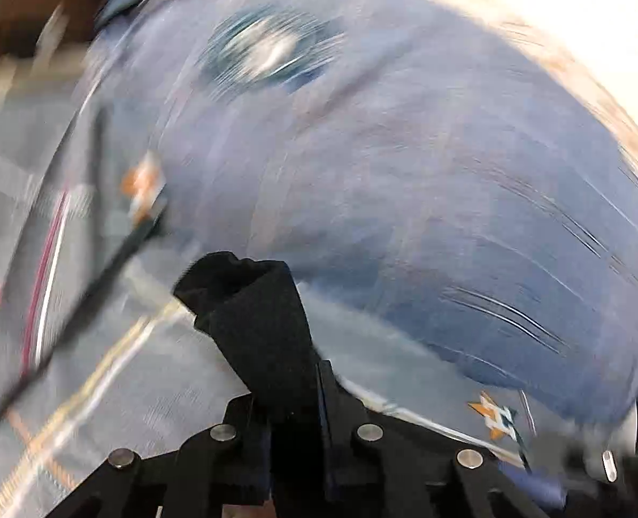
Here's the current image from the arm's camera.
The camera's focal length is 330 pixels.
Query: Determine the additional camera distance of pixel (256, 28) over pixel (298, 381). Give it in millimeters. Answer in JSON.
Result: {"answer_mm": 241}
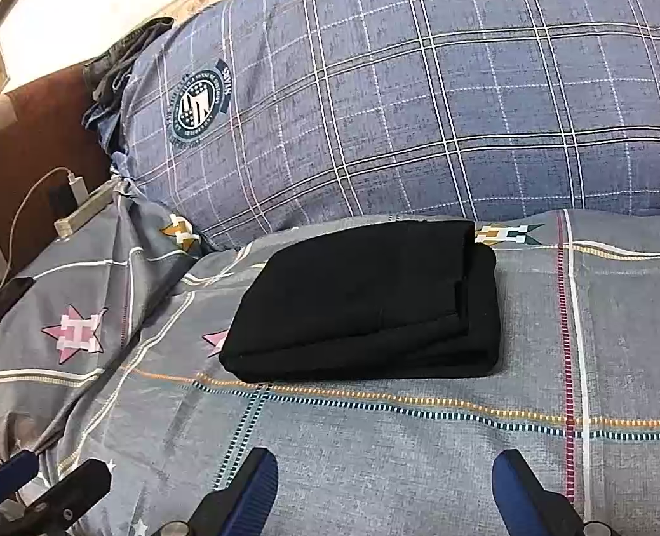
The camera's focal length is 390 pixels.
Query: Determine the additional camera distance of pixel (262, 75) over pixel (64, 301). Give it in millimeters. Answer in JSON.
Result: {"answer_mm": 82}
